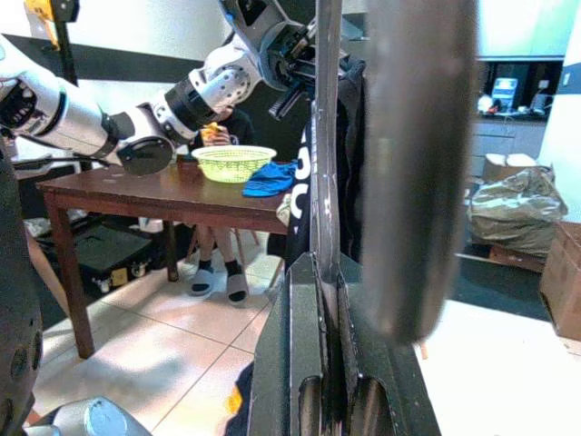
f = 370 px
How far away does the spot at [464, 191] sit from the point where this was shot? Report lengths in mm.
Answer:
63 millimetres or so.
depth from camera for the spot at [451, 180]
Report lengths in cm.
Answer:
Maybe 6.0 centimetres.
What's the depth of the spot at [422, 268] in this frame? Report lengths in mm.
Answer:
Roughly 63 millimetres.
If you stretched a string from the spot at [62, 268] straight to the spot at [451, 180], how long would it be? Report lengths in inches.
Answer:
Somewhere around 51.8 inches.
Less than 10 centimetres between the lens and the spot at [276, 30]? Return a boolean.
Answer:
False
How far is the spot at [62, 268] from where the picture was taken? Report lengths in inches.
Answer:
It's roughly 44.7 inches from the lens.
